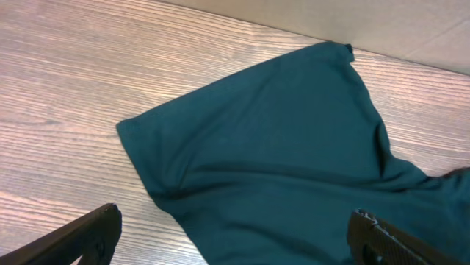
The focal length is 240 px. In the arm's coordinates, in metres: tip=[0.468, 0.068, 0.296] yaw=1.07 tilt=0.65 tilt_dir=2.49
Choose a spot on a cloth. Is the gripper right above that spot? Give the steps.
Cloth: pixel (260, 154)
Spot straight below the gripper: (214, 188)
Gap right in the image ~ 0.076 m
Gap up in the image ~ 0.055 m
Image right, in the arm's axes = (cos(yaw), sin(yaw)) = (cos(1.07), sin(1.07)) = (0.480, 0.877)
Image up, in the arm's axes = (-sin(yaw), cos(yaw)) = (-0.877, 0.480)
Move = gap right * image right + gap up * image up = 0.076 * (0.480, 0.877) + 0.055 * (-0.877, 0.480) = (-0.012, 0.093) m
Target = tip + move = (0.468, 0.068) + (-0.012, 0.093) = (0.456, 0.161) m
Distance to move = sqrt((-0.012)**2 + 0.093**2) = 0.094 m
Lined up (within 0.02 m)? 0.094 >= 0.02, so no
